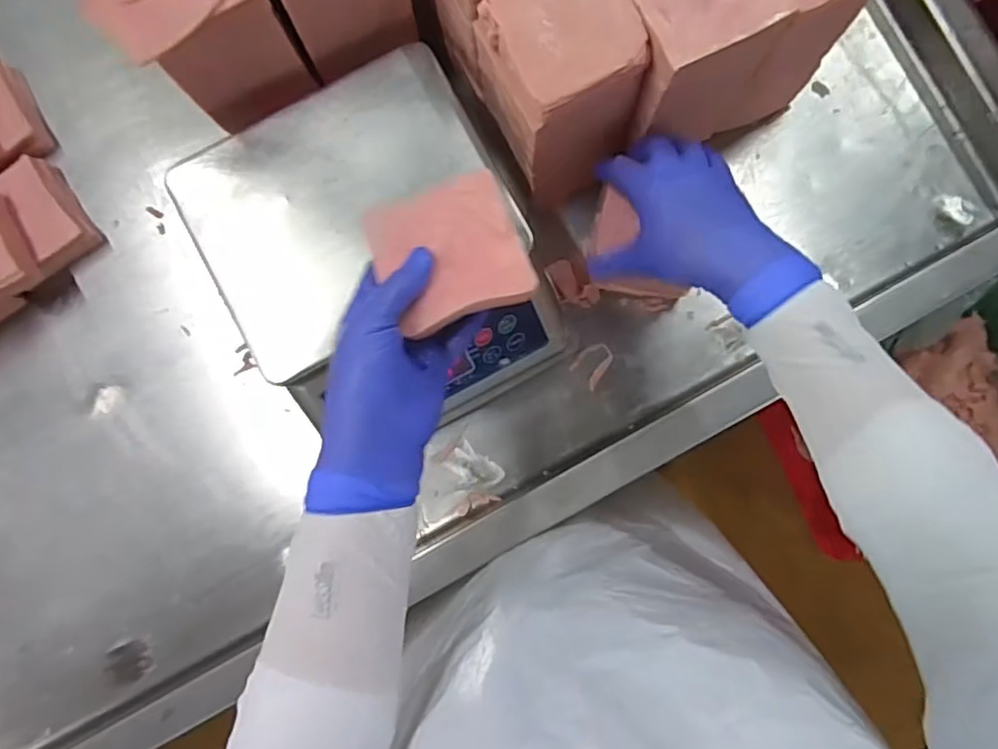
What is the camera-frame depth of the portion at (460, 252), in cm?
38.4
